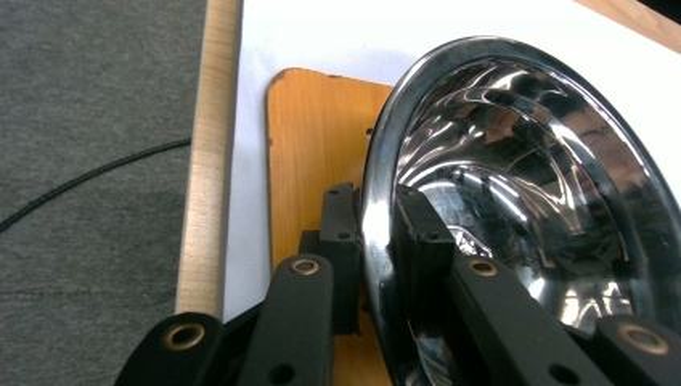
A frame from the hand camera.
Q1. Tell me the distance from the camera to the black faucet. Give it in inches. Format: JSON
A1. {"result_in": null}

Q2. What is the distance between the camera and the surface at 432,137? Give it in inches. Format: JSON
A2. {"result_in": 4.7}

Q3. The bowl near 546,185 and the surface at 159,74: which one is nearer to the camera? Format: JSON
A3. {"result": "bowl near 546,185"}

